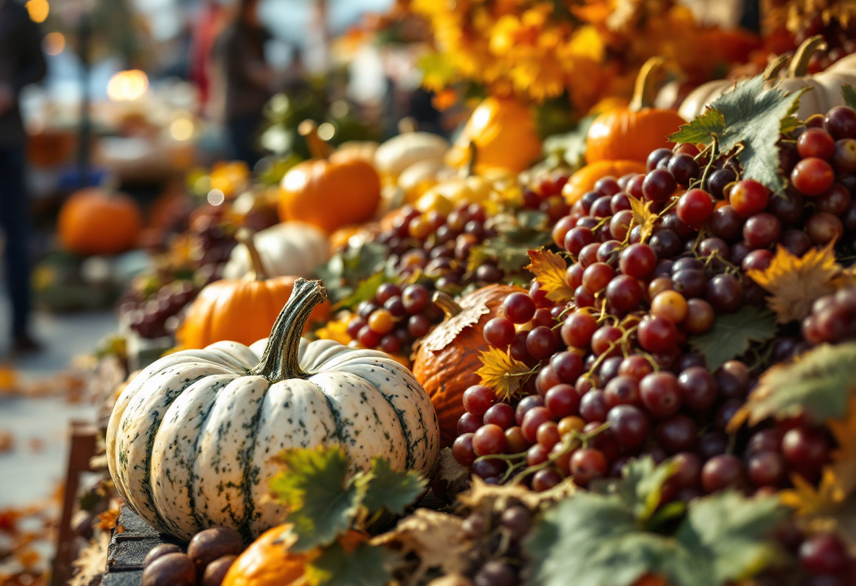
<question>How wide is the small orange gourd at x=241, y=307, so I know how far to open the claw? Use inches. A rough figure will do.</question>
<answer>about 5 inches</answer>
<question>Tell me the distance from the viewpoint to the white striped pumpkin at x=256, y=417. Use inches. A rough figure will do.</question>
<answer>about 27 inches</answer>
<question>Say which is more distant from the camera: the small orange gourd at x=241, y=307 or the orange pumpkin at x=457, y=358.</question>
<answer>the small orange gourd</answer>
